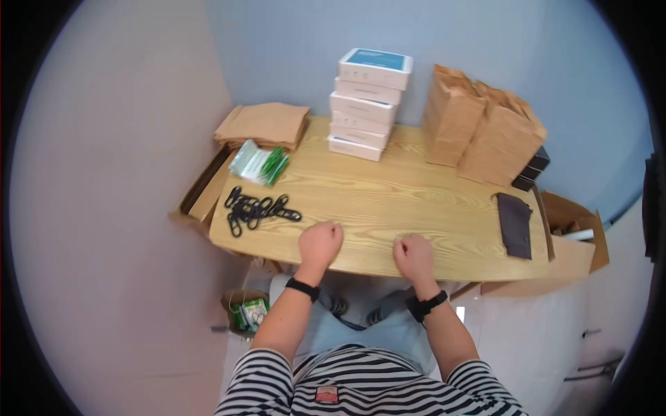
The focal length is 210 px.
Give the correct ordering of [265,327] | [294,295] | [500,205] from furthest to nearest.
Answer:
[500,205] → [294,295] → [265,327]

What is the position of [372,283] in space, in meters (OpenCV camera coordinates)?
(0.209, 0.430, 1.154)

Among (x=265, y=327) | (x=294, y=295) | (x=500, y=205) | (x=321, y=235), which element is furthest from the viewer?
(x=500, y=205)

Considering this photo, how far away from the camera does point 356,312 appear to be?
1.125m

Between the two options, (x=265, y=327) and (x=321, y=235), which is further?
(x=321, y=235)

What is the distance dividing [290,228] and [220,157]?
51.6cm

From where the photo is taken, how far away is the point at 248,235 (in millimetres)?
549

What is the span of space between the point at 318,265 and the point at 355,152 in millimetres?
390

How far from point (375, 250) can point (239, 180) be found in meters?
0.469

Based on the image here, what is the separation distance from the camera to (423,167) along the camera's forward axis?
669 millimetres

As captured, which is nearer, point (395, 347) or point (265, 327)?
point (265, 327)

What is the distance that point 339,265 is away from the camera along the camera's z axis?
51.2 centimetres

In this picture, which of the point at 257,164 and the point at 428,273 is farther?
the point at 257,164

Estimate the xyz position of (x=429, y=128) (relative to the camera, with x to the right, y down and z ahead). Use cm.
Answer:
(32.9, -28.2, 66.5)

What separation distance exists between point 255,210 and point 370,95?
441 mm

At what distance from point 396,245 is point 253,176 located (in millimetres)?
470

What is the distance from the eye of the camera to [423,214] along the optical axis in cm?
58.0

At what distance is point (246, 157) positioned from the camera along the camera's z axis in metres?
0.647

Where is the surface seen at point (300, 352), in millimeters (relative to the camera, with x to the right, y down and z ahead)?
(-104, 417, 508)

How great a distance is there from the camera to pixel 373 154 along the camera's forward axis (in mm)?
663

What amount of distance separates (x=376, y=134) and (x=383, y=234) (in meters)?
0.292

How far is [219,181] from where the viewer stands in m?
0.644

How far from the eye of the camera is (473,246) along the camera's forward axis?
0.520 metres
